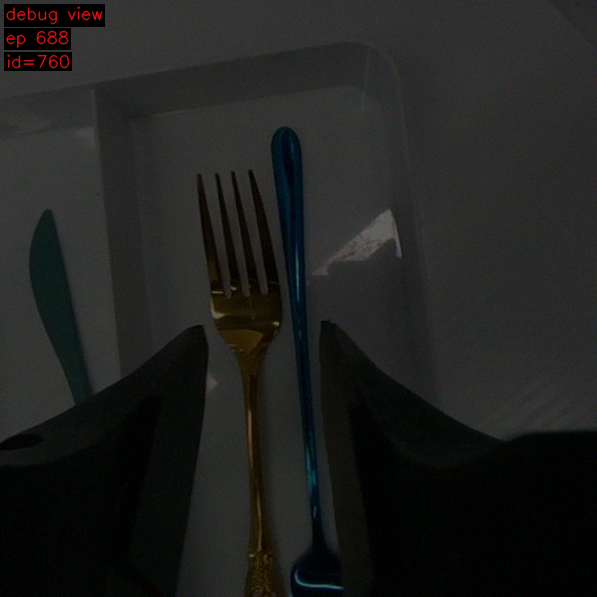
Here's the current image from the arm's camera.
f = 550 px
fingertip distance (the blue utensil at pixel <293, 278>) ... 59 mm
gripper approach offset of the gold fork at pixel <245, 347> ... 27 mm
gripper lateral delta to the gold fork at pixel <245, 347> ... 8 mm left
